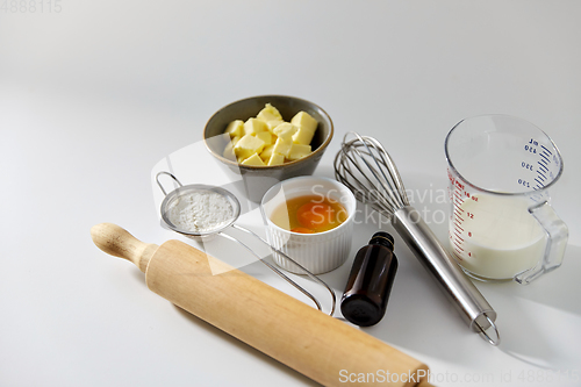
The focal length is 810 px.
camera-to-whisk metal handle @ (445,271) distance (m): 0.71
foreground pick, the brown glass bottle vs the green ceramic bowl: brown glass bottle
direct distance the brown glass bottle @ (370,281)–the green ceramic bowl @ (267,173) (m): 0.17
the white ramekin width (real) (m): 0.09
